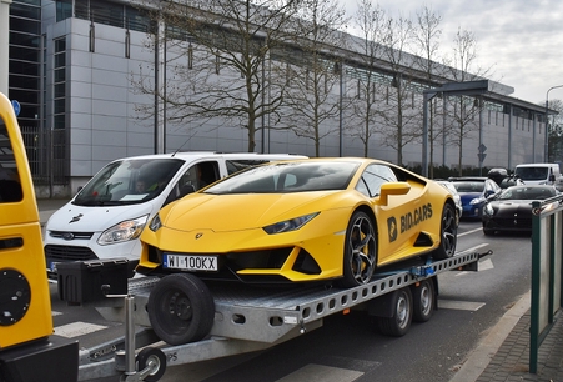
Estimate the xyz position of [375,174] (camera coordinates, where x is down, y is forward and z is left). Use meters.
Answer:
(-0.17, 6.84, -0.97)

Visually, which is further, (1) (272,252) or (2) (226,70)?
(2) (226,70)

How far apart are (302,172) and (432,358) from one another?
6.97 feet

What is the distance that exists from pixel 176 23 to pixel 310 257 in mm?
19549

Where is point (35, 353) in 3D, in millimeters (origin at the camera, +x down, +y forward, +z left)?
(736, 2852, 1110)

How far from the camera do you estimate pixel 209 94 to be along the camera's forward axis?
3149cm

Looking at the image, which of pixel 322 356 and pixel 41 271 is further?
pixel 322 356

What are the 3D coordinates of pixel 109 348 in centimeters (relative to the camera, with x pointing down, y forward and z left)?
(103, 415, 112)

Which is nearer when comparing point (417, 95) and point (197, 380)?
point (197, 380)

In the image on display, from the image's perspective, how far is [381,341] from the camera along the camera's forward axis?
6561mm

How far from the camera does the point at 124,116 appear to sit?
97.5ft

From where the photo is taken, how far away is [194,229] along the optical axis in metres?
5.28

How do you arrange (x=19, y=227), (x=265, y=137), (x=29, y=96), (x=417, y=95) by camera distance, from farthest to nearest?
(x=417, y=95), (x=265, y=137), (x=29, y=96), (x=19, y=227)

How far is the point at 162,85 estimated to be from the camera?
30.4 m

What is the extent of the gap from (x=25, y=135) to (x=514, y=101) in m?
60.2

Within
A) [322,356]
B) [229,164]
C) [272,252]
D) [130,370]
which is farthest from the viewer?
[229,164]

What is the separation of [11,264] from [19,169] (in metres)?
0.47

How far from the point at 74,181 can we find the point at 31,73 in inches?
264

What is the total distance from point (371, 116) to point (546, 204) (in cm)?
3578

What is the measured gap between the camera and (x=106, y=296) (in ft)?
13.1

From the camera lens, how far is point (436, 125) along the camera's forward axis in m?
51.6

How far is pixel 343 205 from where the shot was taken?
553 centimetres

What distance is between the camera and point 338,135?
43.8 metres
